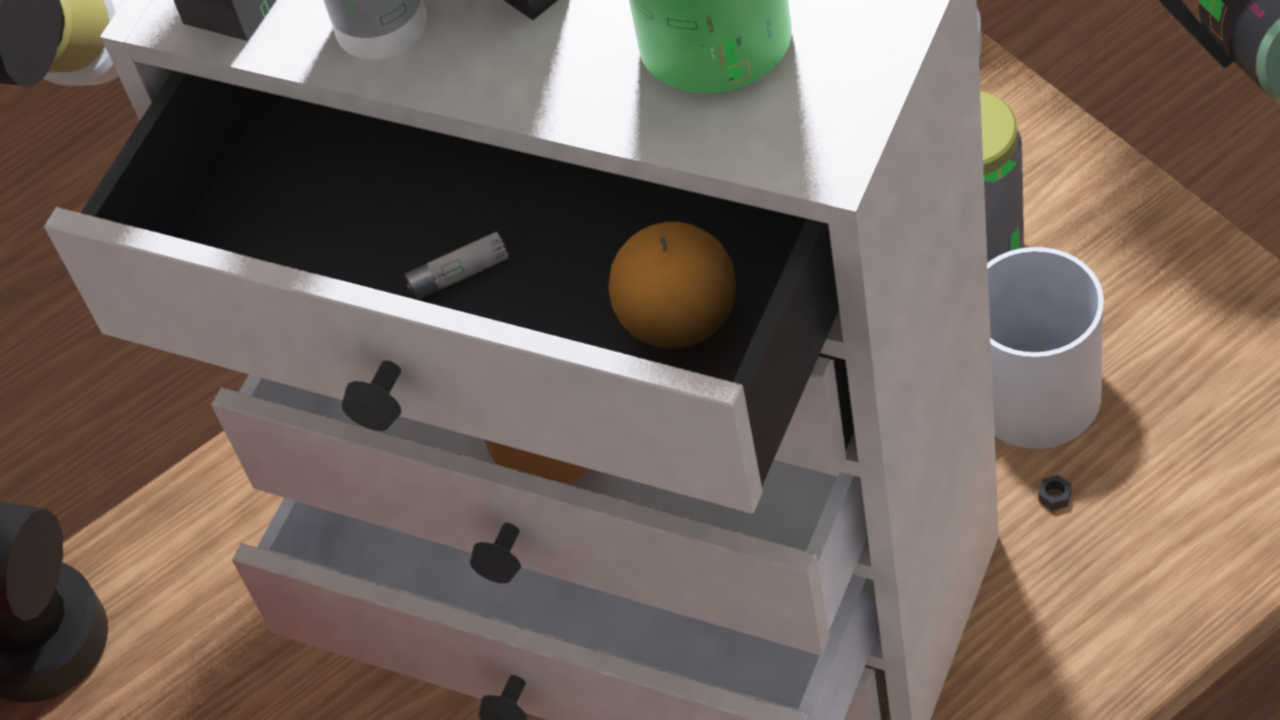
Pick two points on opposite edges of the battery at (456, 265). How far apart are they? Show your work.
True span: about 5.1 cm
Opposite edges: (408, 287), (503, 244)
Span in pixels = sqrt((503 - 408)^2 + (287 - 244)^2) = 104 px
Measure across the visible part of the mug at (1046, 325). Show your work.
True span: about 13.2 cm
Opposite edges: (1043, 248), (1051, 446)
Span in pixels = sqrt((1051 - 1043)^2 + (446 - 248)^2) = 198 px
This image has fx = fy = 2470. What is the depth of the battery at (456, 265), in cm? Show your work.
Depth = focal length * true span / span in pixels = 2470 * 5.1 / 104 = 121.1 cm
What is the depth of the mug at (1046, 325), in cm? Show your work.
Depth = focal length * true span / span in pixels = 2470 * 13.2 / 198 = 164.7 cm
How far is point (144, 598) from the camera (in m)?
1.655
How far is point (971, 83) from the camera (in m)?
1.217
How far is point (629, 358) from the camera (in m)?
1.064
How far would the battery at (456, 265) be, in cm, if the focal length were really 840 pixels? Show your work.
Depth = focal length * true span / span in pixels = 840 * 5.1 / 104 = 41.2 cm
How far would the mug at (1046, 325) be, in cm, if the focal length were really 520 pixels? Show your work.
Depth = focal length * true span / span in pixels = 520 * 13.2 / 198 = 34.7 cm
